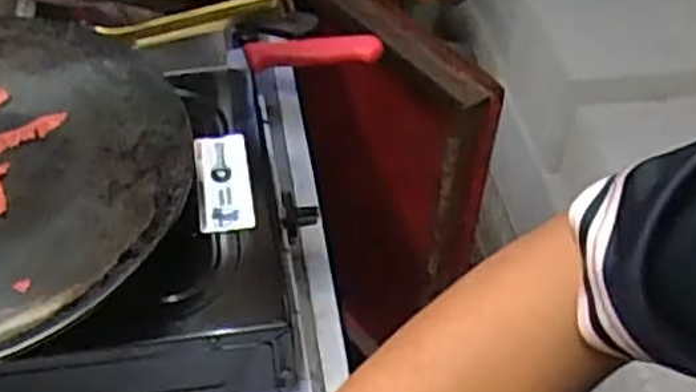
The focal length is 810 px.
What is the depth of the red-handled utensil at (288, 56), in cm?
75.3
